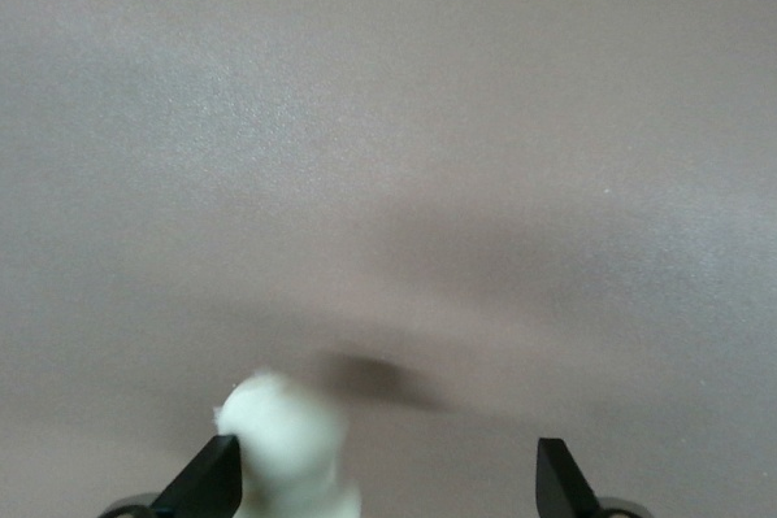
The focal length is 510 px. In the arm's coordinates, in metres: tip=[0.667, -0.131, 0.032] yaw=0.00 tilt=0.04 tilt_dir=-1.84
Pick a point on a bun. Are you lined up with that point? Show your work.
Bun: at (280, 466)
Going straight down, the gripper lands at: (394, 424)
Error right in the picture ≈ -0.031 m
Error up in the picture ≈ 0.008 m (measured in the arm's xy plane; from this camera angle, the point appears below the landing spot)
Picture right, in the arm's axes = (cos(yaw), sin(yaw)) = (cos(0.00), sin(0.00)) = (1.000, 0.000)
Picture up, in the arm's axes = (-sin(yaw), cos(yaw)) = (0.000, 1.000)
Move = error right × picture right + error up × picture up = -0.031 × (1.000, 0.000) + 0.008 × (0.000, 1.000) = (-0.031, 0.008) m
Target = tip + move = (0.667, -0.131) + (-0.031, 0.008) = (0.636, -0.123) m
Distance to move = √((-0.031)² + 0.008²) = 0.032 m
Lined up (within 0.02 m)? 0.032 ≥ 0.02, so no
